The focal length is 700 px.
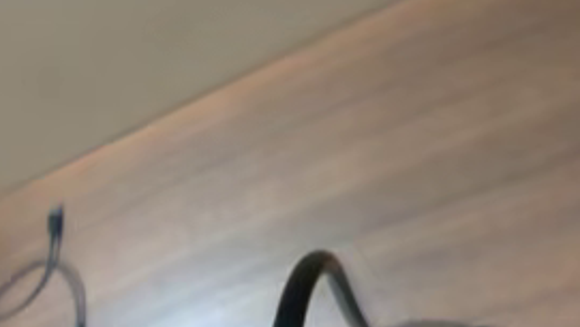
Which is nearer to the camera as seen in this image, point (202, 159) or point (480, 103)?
point (480, 103)

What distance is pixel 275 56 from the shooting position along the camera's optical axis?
2.520 ft

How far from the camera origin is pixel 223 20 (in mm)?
700

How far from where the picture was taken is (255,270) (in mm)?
686

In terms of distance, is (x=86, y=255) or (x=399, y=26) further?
(x=86, y=255)

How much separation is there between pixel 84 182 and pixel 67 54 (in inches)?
8.10

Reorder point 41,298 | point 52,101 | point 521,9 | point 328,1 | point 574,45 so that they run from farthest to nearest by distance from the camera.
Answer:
1. point 41,298
2. point 52,101
3. point 328,1
4. point 521,9
5. point 574,45

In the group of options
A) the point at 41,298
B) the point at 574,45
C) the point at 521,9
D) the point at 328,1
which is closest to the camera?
the point at 574,45

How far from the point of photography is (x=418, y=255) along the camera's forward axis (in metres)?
0.61

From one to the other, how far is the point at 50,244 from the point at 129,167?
139mm

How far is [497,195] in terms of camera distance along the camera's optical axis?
592 millimetres

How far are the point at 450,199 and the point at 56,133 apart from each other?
47.5cm

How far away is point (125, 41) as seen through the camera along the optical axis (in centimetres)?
70.3

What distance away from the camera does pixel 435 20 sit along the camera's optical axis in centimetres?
68.5

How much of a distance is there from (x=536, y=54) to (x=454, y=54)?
0.248 feet

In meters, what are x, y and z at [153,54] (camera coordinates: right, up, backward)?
(-0.145, 0.116, -0.728)

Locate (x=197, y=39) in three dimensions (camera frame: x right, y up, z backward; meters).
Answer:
(-0.096, 0.131, -0.720)

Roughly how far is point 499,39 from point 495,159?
0.12 metres

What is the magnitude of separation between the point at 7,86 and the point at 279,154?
0.30 metres

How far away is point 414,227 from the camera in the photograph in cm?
62.0

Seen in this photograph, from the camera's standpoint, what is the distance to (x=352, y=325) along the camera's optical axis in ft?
2.02

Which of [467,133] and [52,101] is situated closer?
[467,133]

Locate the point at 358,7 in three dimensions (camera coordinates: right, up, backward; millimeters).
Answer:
(72, 164, -719)
